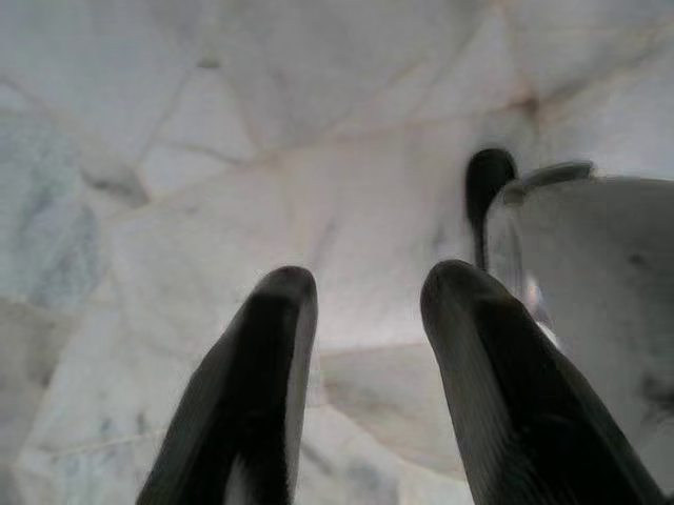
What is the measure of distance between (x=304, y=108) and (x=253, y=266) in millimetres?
257

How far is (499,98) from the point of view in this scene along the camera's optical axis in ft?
1.94

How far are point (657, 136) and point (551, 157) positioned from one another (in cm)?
13.5

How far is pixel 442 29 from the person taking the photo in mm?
589

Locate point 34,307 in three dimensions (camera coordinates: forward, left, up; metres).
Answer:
(0.797, 0.571, -0.106)

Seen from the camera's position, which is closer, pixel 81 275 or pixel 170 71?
pixel 170 71

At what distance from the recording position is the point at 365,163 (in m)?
0.63

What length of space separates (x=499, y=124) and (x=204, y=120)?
436 millimetres

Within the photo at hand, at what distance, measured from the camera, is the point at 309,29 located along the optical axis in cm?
61.4

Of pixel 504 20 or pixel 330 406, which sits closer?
pixel 504 20

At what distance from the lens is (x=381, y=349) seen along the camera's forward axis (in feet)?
2.22

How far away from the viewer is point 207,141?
0.66 meters

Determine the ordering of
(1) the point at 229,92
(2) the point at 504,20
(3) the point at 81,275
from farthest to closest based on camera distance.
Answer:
(3) the point at 81,275, (1) the point at 229,92, (2) the point at 504,20

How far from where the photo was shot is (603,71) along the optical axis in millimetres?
566

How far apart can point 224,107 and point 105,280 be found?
371 mm

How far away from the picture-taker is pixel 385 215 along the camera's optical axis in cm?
64.1

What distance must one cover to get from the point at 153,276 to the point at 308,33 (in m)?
0.46

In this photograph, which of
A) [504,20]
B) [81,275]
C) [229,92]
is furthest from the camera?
[81,275]

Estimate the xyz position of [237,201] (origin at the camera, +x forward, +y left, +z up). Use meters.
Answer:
(0.674, 0.160, 0.078)

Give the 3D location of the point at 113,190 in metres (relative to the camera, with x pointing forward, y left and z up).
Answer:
(0.709, 0.375, 0.100)

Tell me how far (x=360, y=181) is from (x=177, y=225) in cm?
30.7

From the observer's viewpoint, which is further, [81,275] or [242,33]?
[81,275]

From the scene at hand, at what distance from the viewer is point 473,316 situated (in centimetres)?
7.1
